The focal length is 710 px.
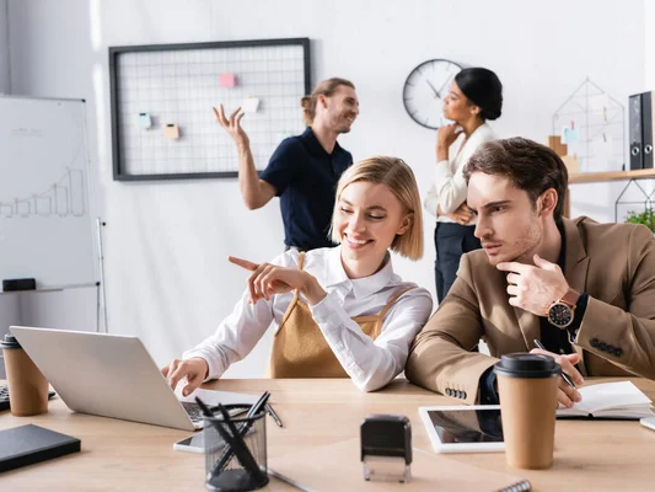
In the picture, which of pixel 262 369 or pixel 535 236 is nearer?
pixel 535 236

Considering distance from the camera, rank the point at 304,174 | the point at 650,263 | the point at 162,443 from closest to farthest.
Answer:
1. the point at 162,443
2. the point at 650,263
3. the point at 304,174

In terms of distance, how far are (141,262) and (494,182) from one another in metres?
2.74

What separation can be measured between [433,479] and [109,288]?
3.37 meters

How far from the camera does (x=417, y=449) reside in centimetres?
94

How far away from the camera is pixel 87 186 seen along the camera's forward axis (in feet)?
10.8

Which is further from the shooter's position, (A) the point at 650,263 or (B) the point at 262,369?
(B) the point at 262,369

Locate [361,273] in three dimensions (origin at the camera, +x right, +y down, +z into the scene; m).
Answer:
(0.08, 0.07, 1.73)

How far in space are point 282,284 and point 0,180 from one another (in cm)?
216

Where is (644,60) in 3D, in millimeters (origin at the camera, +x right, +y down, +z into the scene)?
(1606, -937, 3563)

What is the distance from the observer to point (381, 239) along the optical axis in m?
1.72

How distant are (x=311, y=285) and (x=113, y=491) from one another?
65 cm

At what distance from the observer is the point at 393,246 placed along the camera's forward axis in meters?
1.81

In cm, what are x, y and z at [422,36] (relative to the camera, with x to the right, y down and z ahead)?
(49, -109, 368)

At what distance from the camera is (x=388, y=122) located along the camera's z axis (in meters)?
3.71

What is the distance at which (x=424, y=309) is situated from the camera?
1669 mm

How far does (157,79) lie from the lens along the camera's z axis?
383 cm

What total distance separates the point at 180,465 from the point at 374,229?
35.4 inches

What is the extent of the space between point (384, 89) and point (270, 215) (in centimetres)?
89

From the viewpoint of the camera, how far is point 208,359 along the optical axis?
58.8 inches

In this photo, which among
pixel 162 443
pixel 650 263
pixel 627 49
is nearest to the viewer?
pixel 162 443

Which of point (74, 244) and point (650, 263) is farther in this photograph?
point (74, 244)

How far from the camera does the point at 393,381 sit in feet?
4.80
